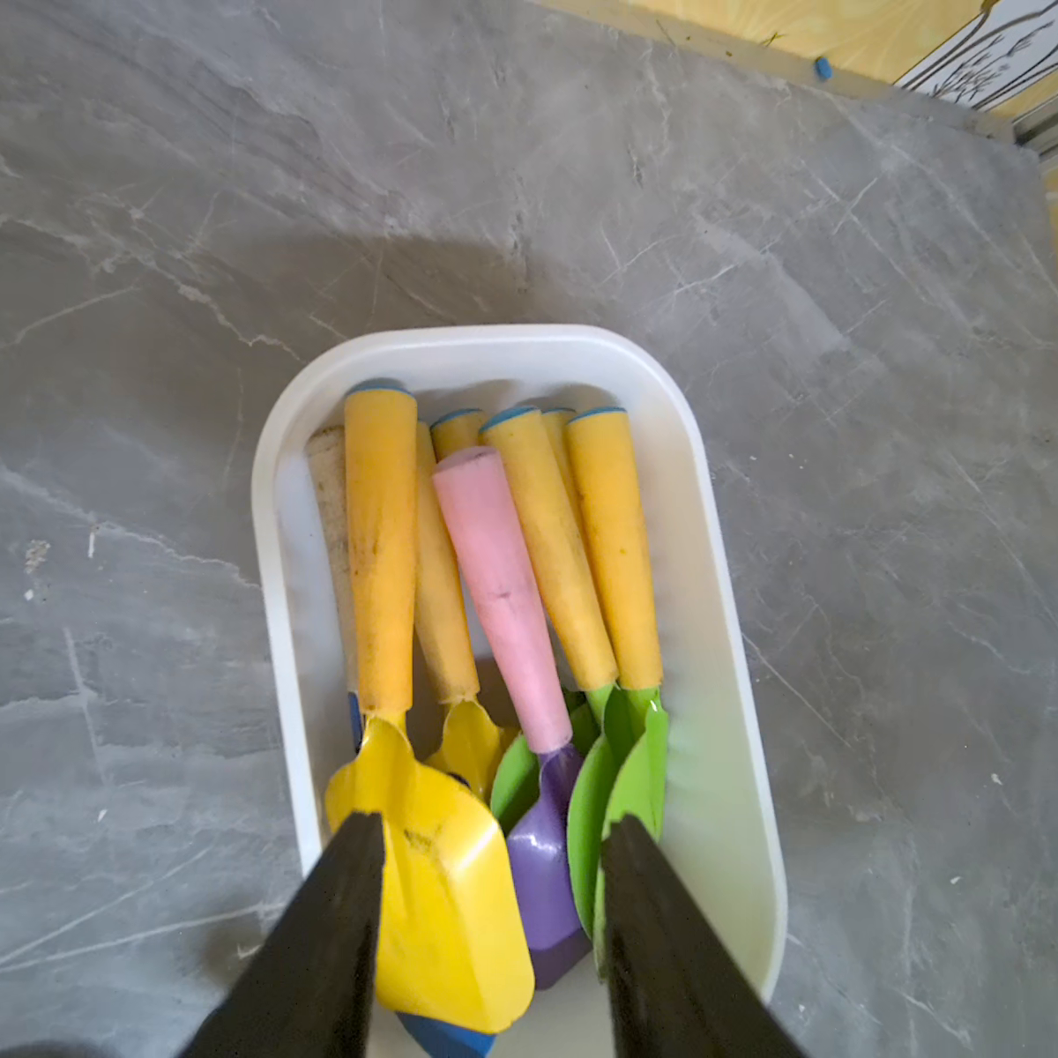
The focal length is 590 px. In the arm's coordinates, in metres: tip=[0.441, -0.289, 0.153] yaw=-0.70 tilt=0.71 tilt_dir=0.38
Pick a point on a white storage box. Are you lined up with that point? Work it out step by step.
White storage box: at (487, 368)
Going straight down, the gripper lands at: (362, 729)
Gap right in the picture ≈ 0.041 m
Gap up in the picture ≈ 0.116 m
Picture right, in the arm's axes = (cos(yaw), sin(yaw)) = (cos(-0.70), sin(-0.70)) = (0.765, -0.644)
Picture up, in the arm's axes = (-sin(yaw), cos(yaw)) = (0.644, 0.765)
Move = gap right × picture right + gap up × picture up = 0.041 × (0.765, -0.644) + 0.116 × (0.644, 0.765) = (0.106, 0.062) m
New position = tip + move = (0.441, -0.289) + (0.106, 0.062) = (0.547, -0.227) m
Distance to move = √(0.106² + 0.062²) = 0.123 m
Lined up (within 0.02 m)? 0.123 ≥ 0.02, so no
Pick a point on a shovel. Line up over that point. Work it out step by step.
Shovel: at (480, 516)
Going straight down, the gripper lands at: (362, 729)
Gap right in the picture ≈ 0.037 m
Gap up in the picture ≈ 0.064 m
Picture right, in the arm's axes = (cos(yaw), sin(yaw)) = (cos(-0.70), sin(-0.70)) = (0.765, -0.644)
Picture up, in the arm's axes = (-sin(yaw), cos(yaw)) = (0.644, 0.765)
Move = gap right × picture right + gap up × picture up = 0.037 × (0.765, -0.644) + 0.064 × (0.644, 0.765) = (0.070, 0.025) m
New position = tip + move = (0.441, -0.289) + (0.070, 0.025) = (0.511, -0.264) m
Distance to move = √(0.070² + 0.025²) = 0.074 m
Lined up before moving (within 0.02 m)? 0.074 ≥ 0.02, so no
